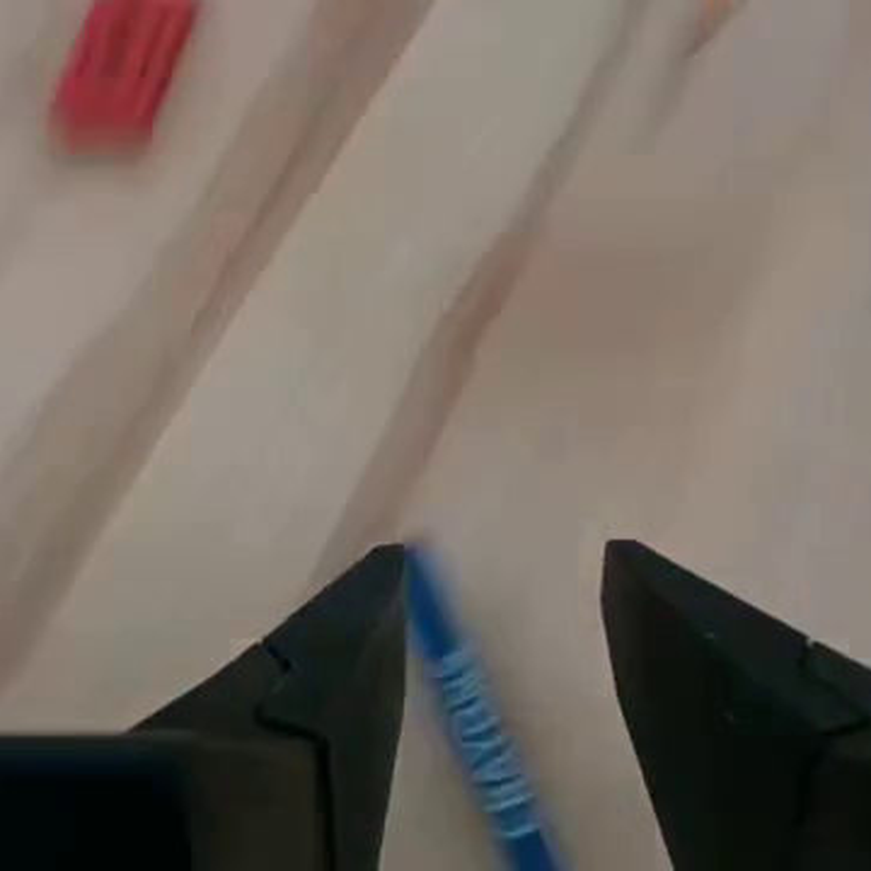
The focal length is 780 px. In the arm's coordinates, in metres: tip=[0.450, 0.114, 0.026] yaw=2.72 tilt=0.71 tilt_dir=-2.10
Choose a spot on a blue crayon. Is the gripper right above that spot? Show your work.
Blue crayon: at (460, 702)
Spot straight below the gripper: (468, 605)
Error right in the image ≈ -0.002 m
Error up in the image ≈ -0.016 m
Image right, in the arm's axes = (cos(yaw), sin(yaw)) = (cos(2.72), sin(2.72)) = (-0.912, 0.409)
Image up, in the arm's axes = (-sin(yaw), cos(yaw)) = (-0.409, -0.912)
Move = error right · image right + error up · image up = -0.002 · (-0.912, 0.409) + (-0.016) · (-0.409, -0.912) = (0.008, 0.014) m
Target = tip + move = (0.450, 0.114) + (0.008, 0.014) = (0.458, 0.128) m
Distance to move = √(0.008² + 0.014²) = 0.016 m
Lined up (within 0.02 m)? 0.016 < 0.02, so yes
